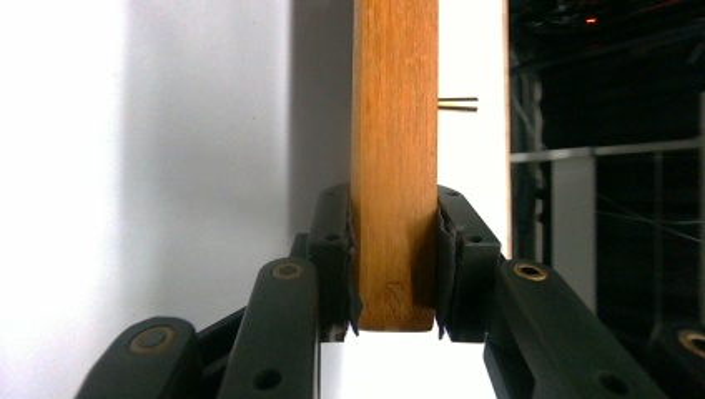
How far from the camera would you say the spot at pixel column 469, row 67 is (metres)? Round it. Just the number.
0.29
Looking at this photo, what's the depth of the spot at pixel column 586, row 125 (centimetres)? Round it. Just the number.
162
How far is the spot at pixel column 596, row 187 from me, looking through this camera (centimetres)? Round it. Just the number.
161
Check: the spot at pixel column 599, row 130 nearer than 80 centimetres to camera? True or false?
False
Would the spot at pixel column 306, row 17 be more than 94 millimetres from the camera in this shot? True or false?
True
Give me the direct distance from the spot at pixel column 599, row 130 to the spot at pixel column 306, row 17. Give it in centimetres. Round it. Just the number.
179
